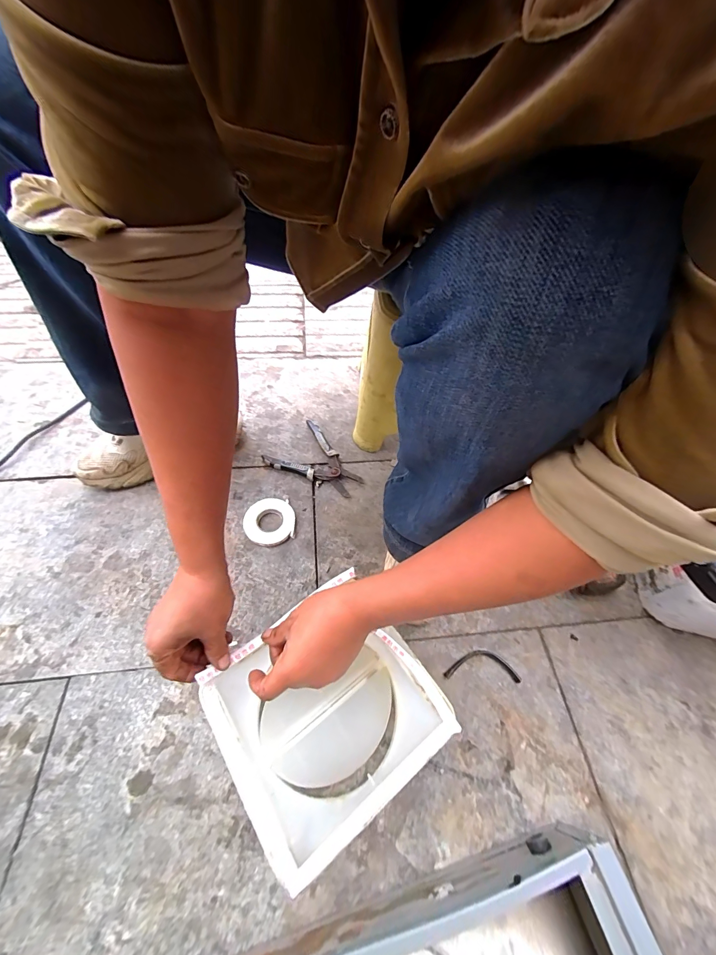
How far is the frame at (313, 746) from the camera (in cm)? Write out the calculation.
Edges: (245, 812), (436, 682)
Actual size ≈ 25.2 cm
Apparent size = √((436 - 245)² + (812 - 682)²) = 231 px
Focal length ≈ 360 px
Distance from the camera = focal length × actual size / apparent size = 360 × 25.2 / 231 = 39.3 cm
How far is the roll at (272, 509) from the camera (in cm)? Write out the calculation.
Edges: (242, 523), (296, 523)
Actual size ≈ 8.4 cm
Apparent size = 296 - 242 = 54 px
Distance from the camera = focal length × actual size / apparent size = 360 × 8.4 / 54 = 56.0 cm
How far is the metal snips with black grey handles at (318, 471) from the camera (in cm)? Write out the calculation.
Edges: (306, 419), (361, 485)
Actual size ≈ 15.1 cm
Apparent size = √((361 - 306)² + (485 - 419)²) = 86 px
Distance from the camera = focal length × actual size / apparent size = 360 × 15.1 / 86 = 63.2 cm
